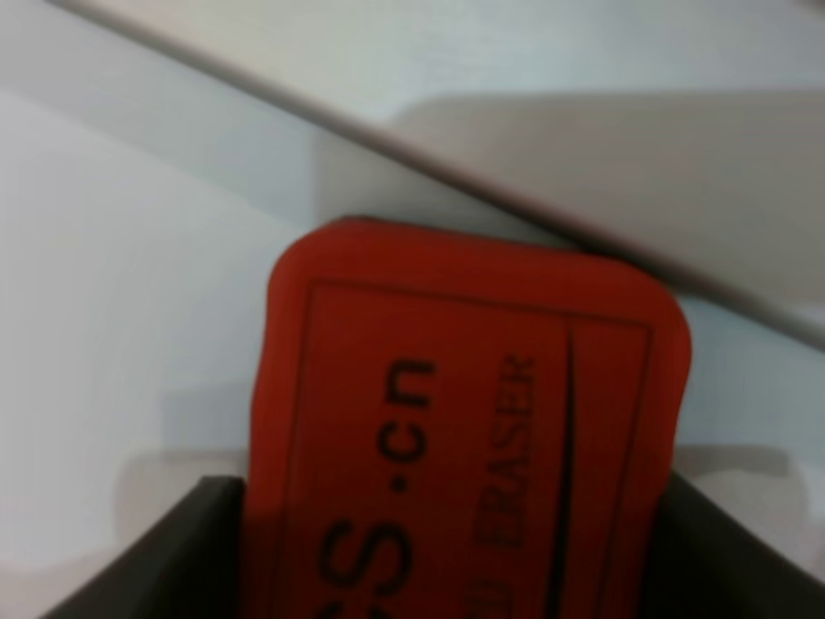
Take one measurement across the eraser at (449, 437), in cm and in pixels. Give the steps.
True size: about 5.5 cm
Opposite edges: (252, 412), (670, 466)
Apparent size = sqrt((670 - 252)^2 + (466 - 412)^2) = 421 px
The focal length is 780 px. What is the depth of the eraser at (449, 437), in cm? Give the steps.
Depth = focal length * true size / apparent size = 780 * 5.5 / 421 = 10.2 cm
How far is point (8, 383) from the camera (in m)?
0.13
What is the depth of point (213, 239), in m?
0.12
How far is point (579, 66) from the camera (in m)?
0.11
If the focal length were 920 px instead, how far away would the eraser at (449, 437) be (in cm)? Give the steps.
Depth = focal length * true size / apparent size = 920 * 5.5 / 421 = 12.0 cm
